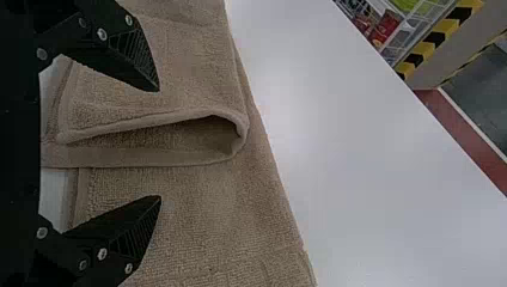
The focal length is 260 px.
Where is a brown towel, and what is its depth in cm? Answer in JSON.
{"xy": [226, 242], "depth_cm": 19.6}
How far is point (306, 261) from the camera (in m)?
0.203
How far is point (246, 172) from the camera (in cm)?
23.6
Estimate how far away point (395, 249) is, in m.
0.256
